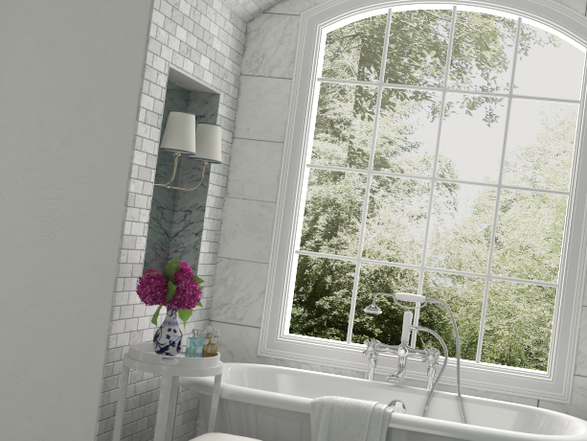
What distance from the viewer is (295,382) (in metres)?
4.70

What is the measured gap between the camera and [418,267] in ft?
16.0

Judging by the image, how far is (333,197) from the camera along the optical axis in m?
10.3

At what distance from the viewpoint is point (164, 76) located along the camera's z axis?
424 cm

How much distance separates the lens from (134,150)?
4.05 m

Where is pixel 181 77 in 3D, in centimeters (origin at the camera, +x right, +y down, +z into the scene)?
(-58, -75, 455)

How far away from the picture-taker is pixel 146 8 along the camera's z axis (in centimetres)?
407

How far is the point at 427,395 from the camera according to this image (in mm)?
4511

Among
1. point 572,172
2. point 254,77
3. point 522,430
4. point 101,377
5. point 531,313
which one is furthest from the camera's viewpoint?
point 531,313

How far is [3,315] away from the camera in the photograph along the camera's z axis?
4190 mm

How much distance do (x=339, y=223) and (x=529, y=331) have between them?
2567 mm

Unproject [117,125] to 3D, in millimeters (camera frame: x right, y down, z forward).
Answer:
(-821, -446, 4078)

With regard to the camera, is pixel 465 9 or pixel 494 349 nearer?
pixel 465 9

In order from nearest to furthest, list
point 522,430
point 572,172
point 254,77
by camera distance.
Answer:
point 522,430 < point 572,172 < point 254,77

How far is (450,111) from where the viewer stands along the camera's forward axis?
9.92 m

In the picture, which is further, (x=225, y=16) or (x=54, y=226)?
(x=225, y=16)

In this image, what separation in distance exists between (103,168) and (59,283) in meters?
0.58

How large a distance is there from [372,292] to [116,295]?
6.30m

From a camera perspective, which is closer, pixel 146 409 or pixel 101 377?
pixel 101 377

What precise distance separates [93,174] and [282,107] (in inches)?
56.2

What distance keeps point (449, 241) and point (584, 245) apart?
17.3 feet

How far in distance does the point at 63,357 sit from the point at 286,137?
184 cm

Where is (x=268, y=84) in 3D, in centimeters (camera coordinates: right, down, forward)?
(-15, -82, 516)
